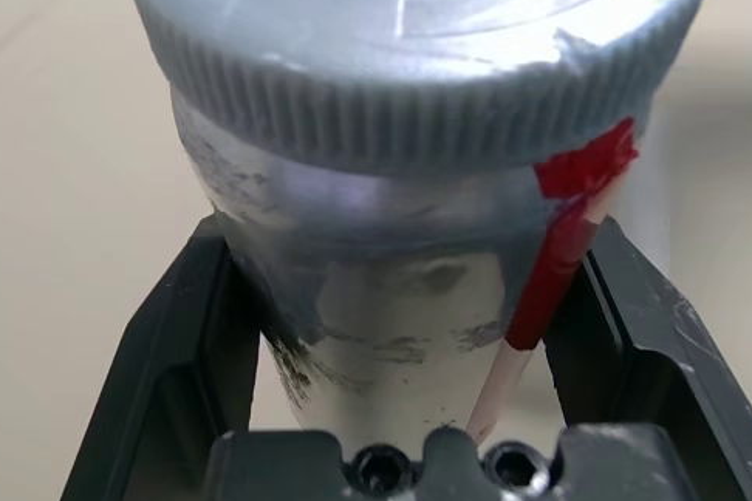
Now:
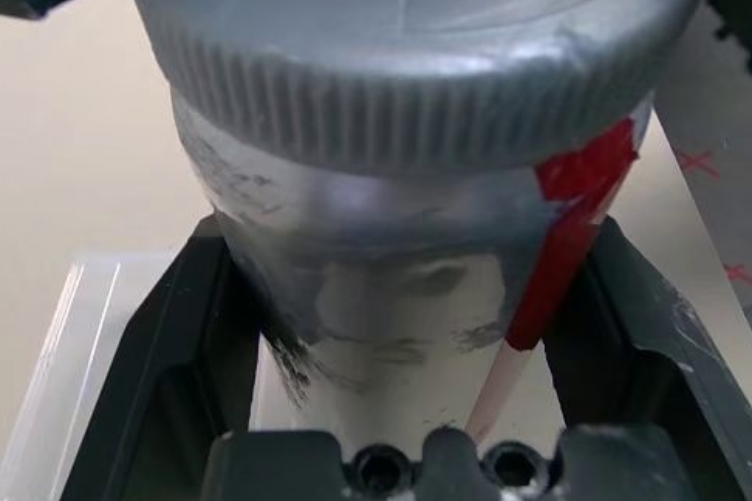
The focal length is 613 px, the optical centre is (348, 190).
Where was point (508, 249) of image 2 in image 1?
on the gripper
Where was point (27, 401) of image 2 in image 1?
hidden
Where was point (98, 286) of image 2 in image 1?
hidden
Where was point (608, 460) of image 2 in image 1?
on the gripper
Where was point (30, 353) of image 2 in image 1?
hidden
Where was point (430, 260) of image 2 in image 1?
on the gripper
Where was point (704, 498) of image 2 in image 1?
on the gripper
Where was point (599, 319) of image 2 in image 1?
on the gripper
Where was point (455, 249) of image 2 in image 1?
on the gripper
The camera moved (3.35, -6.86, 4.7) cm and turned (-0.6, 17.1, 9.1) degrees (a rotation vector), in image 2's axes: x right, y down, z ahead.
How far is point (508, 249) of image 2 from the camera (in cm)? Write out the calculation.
Match in image 1: it moves with the camera, so can't triangulate
Depth ≈ 6.9 cm
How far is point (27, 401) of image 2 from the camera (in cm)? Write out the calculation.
Match in image 1: hidden, so can't triangulate
Depth ≈ 22.1 cm
